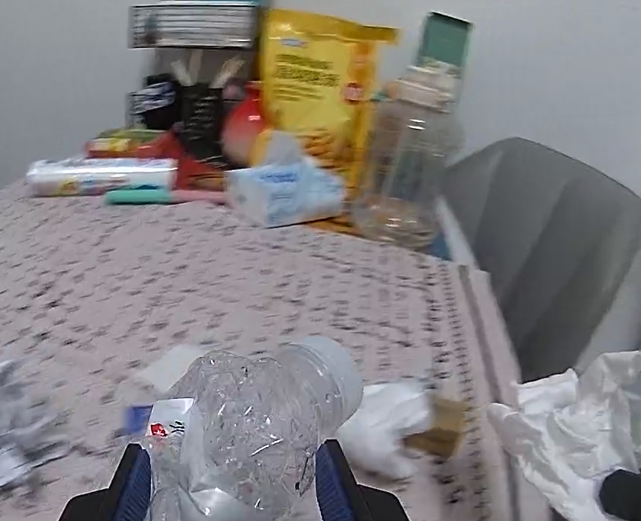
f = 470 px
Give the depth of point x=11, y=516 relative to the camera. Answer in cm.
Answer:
18.2
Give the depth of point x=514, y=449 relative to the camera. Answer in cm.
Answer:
17.9
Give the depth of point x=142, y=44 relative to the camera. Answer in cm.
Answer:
83.8
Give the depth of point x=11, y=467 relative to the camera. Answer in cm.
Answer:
18.3
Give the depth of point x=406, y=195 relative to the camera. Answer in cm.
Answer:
59.4
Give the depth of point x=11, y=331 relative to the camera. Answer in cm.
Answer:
31.2
